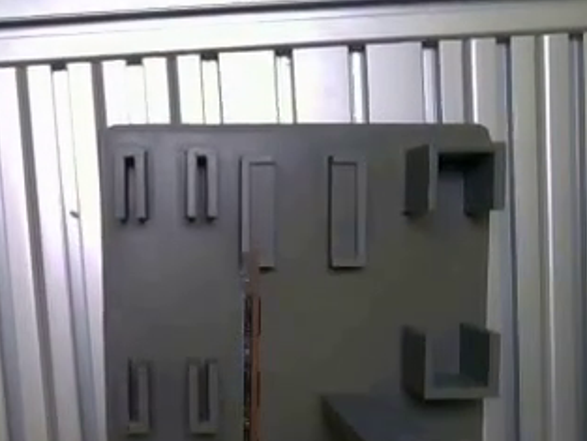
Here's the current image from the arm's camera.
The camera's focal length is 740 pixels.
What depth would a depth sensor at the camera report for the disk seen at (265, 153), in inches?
not in this picture
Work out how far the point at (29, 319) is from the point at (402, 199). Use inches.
8.2 in
